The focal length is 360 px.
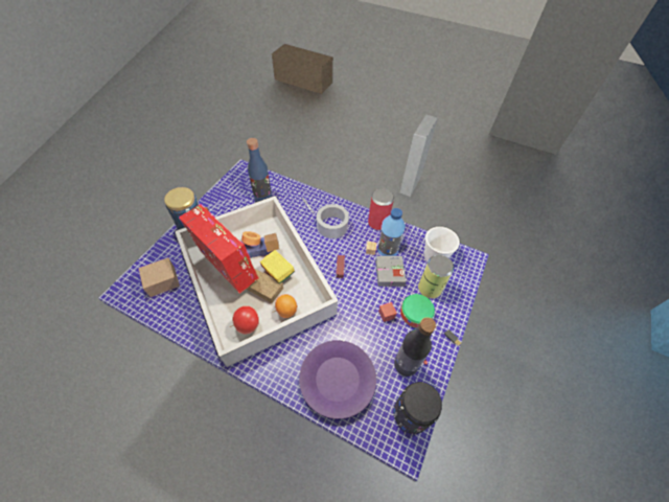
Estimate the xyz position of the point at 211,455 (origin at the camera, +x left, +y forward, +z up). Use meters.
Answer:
(0.538, 1.564, -0.895)

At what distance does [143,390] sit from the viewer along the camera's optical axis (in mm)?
1716

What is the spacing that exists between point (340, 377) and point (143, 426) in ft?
4.20

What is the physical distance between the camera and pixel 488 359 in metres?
1.84

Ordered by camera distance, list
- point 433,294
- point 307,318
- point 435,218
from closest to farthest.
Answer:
point 307,318 < point 433,294 < point 435,218

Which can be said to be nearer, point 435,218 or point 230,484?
point 230,484

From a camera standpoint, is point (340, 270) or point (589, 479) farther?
point (589, 479)

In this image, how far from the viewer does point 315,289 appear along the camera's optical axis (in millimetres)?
983

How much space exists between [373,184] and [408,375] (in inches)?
74.83

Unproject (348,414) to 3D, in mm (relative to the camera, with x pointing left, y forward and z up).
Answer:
(-31, 781, -358)

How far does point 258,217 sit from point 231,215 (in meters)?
0.09

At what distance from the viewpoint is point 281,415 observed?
5.459 feet

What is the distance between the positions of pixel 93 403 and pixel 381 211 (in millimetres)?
1644

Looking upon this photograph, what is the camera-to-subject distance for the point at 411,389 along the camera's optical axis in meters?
0.72

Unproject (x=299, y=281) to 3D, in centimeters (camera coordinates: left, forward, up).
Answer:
(9.8, 99.5, -8.6)

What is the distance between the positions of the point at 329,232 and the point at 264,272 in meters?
0.22

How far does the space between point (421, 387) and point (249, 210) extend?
67.8cm

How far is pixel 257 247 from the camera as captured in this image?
1025mm

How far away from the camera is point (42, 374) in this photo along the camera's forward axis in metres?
1.75

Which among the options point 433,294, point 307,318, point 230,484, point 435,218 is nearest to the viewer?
point 307,318

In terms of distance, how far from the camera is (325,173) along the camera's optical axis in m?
2.64

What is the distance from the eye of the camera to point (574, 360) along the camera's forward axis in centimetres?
184.9

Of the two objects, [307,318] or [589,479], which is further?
[589,479]
